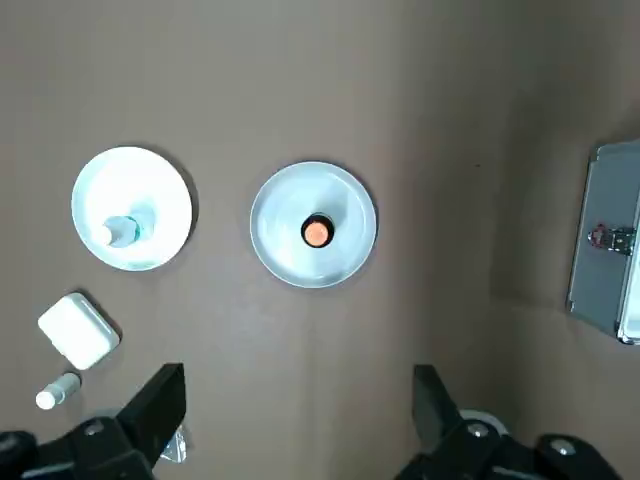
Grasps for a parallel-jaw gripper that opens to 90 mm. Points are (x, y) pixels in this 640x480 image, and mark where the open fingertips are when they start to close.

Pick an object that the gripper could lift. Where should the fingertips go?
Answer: [[255, 186], [280, 203]]

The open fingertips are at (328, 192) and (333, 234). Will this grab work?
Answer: No

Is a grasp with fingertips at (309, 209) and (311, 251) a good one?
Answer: Yes

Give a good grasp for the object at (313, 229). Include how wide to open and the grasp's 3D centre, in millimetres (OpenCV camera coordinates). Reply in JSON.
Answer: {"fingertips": [[297, 250], [336, 210]], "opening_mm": 73, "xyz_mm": [-6, -19, 513]}

